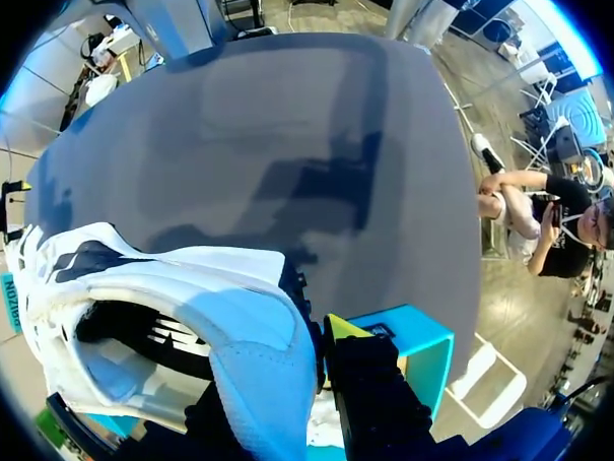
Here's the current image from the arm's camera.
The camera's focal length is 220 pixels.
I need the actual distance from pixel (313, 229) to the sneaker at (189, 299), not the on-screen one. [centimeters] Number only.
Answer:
30.4
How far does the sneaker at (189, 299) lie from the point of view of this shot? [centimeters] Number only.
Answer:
6.2
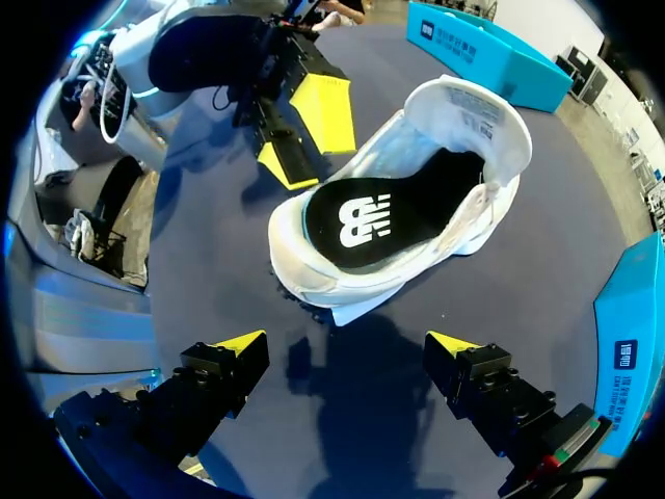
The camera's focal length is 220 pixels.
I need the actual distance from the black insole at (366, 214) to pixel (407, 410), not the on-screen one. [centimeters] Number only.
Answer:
18.6
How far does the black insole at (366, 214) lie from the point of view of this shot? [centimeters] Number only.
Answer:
14.2
